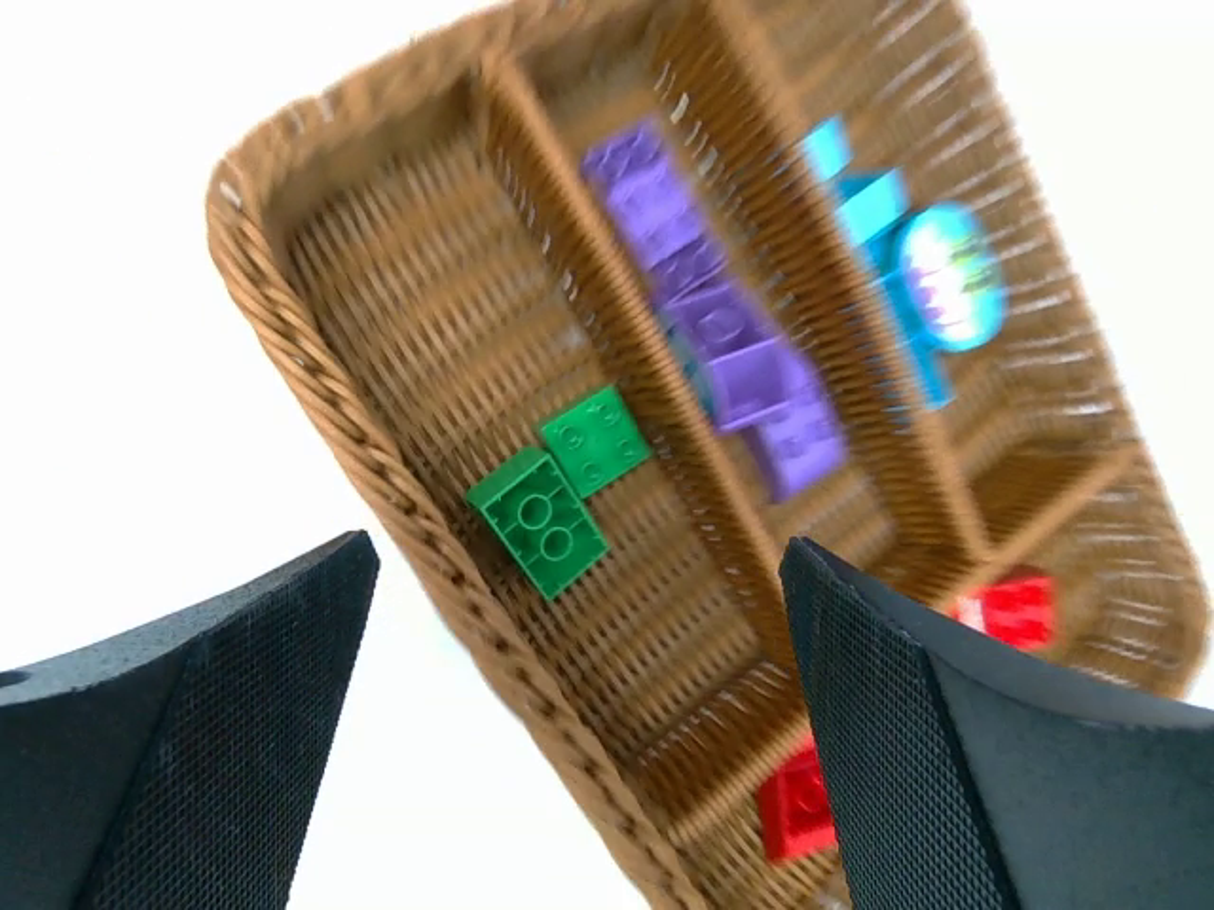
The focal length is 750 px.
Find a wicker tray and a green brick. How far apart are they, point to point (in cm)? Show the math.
Wicker tray: pixel (414, 247), depth ≈ 26.9 cm
Green brick: pixel (528, 503), depth ≈ 27.4 cm
Offset across the image ≈ 10.2 cm
Depth offset = 27.4 − 26.9 = 0.5 cm
Distance = √(offset across the image² + depth offset²) = √(10.2² + 0.5²) = 10.2 cm
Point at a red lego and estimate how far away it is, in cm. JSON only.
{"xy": [793, 810], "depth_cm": 30.8}
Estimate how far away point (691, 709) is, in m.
0.313
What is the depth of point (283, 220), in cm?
23.8
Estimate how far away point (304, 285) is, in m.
0.257
